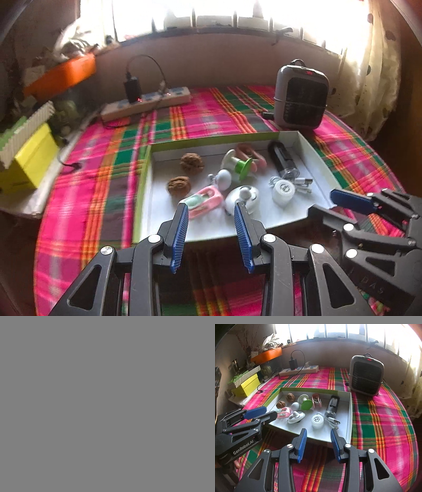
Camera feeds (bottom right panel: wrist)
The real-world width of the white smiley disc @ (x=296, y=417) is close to 1 inch.
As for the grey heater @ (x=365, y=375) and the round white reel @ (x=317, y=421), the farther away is the grey heater.
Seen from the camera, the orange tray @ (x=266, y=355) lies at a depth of 14 inches.
